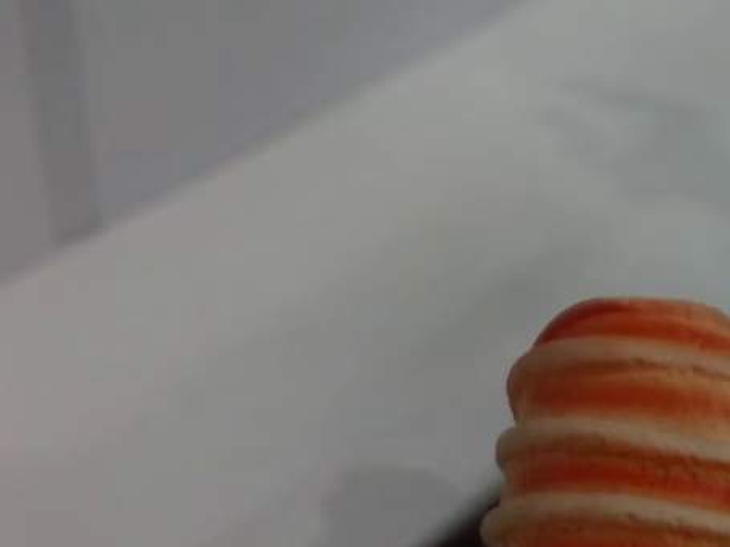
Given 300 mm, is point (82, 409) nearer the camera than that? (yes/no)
No.
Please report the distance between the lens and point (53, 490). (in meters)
I'd say 0.409 m.
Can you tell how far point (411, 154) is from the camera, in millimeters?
It's about 551 mm away.
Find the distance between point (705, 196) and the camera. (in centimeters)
Looks like 52.6 cm.
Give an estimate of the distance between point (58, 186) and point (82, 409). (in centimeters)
approx 11.5 cm
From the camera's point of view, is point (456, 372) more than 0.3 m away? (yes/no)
Yes.
